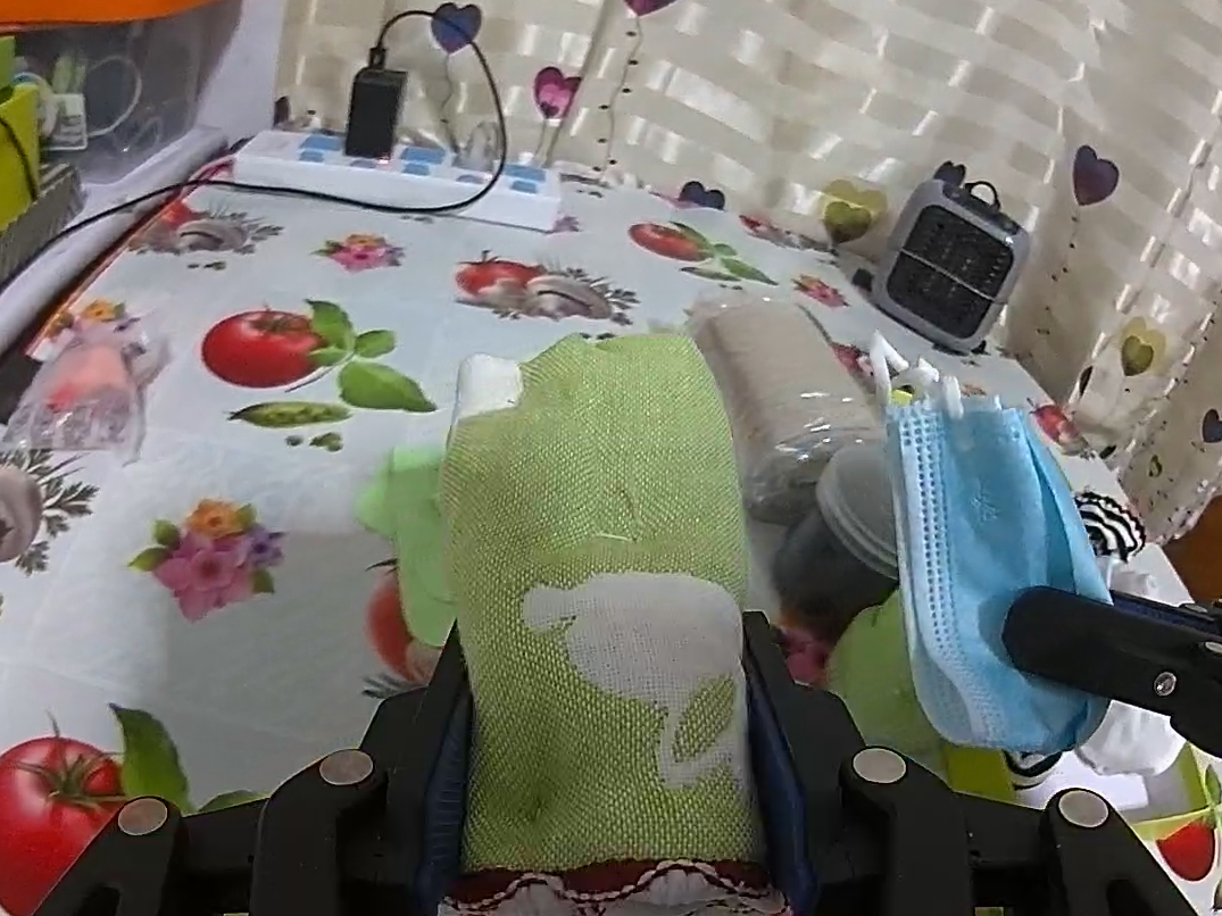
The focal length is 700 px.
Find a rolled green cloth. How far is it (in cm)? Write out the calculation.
Pixel: (596, 500)
Edges: (459, 637), (740, 628)
Span in the image = sqrt((740 - 459)**2 + (637 - 628)**2) = 281 px
True span ~ 4.2 cm
Depth = focal length * true span / span in the image = 700 * 4.2 / 281 = 10.5 cm
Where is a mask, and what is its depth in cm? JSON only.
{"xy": [982, 546], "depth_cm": 13.2}
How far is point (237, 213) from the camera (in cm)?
42.6
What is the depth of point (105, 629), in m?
0.194
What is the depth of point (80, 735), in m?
0.164
